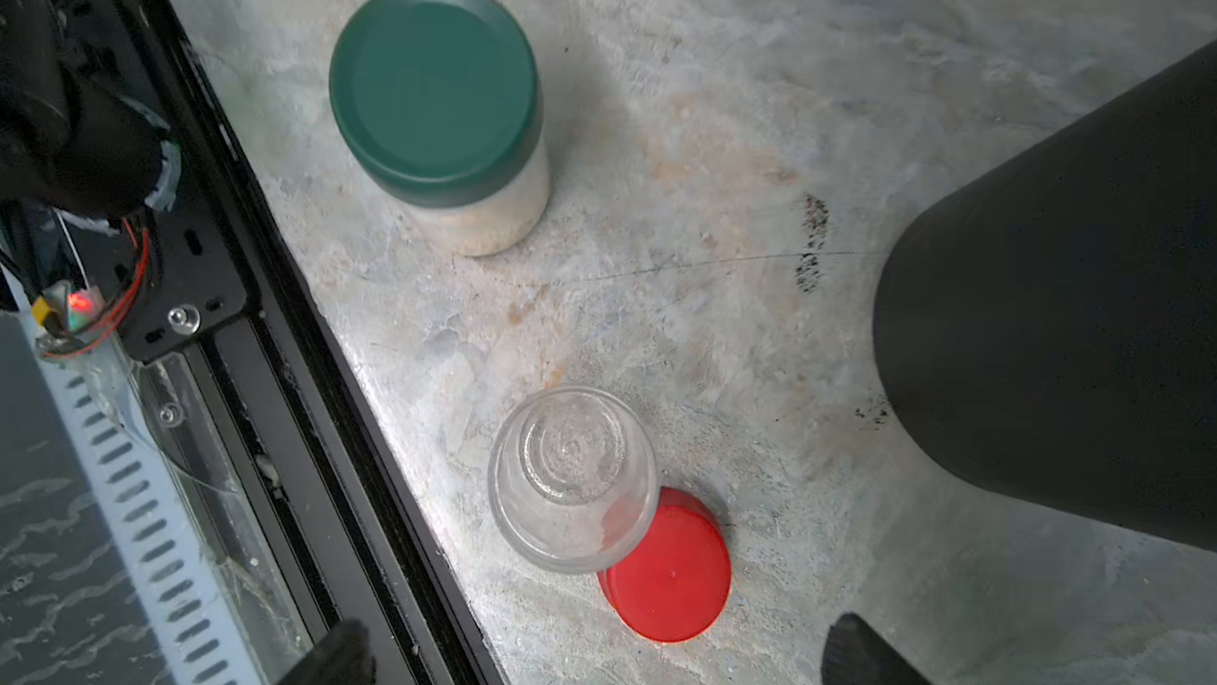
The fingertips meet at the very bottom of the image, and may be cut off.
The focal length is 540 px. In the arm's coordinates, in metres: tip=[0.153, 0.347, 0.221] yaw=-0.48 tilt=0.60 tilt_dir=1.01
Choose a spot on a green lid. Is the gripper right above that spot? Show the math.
Green lid: pixel (432, 70)
Spot straight below the gripper: (567, 487)
Offset right in the image ≈ -0.059 m
Offset up in the image ≈ 0.163 m
Image right, in the arm's axes = (cos(yaw), sin(yaw)) = (cos(-0.48), sin(-0.48)) = (0.887, -0.462)
Image up, in the arm's axes = (-sin(yaw), cos(yaw)) = (0.462, 0.887)
Move = offset right × image right + offset up × image up = -0.059 × (0.887, -0.462) + 0.163 × (0.462, 0.887) = (0.023, 0.172) m
Target = tip + move = (0.153, 0.347) + (0.023, 0.172) = (0.176, 0.519) m
Distance to move = √(0.023² + 0.172²) = 0.174 m
Lined up (within 0.02 m)? 0.174 ≥ 0.02, so no
